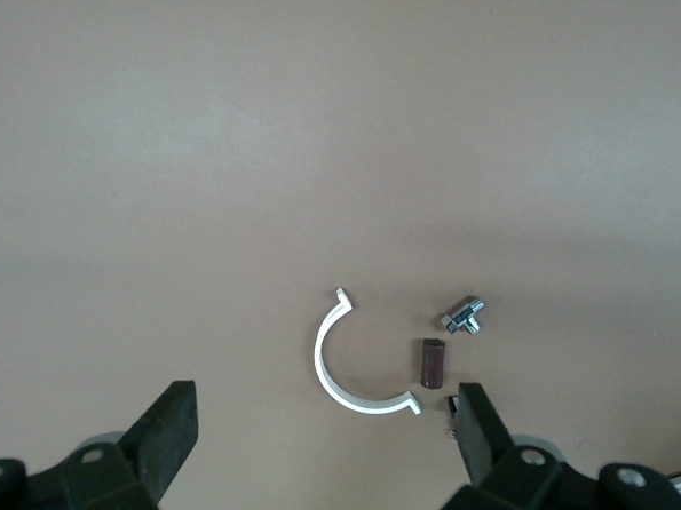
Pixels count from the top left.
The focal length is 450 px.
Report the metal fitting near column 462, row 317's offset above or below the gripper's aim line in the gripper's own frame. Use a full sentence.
The gripper's vertical error to the metal fitting near column 462, row 317, expressed in its own frame, is 7.6 centimetres down.
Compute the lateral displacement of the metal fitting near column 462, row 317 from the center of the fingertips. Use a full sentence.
The sideways correction needed to align the end effector with the metal fitting near column 462, row 317 is 15.2 centimetres right.
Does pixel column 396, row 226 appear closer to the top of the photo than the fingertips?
Yes.
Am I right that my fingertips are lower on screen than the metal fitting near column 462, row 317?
Yes.
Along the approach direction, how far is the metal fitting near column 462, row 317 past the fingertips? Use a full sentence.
In the gripper's forward direction, the gap from the tips to the metal fitting near column 462, row 317 measures 41.5 centimetres.
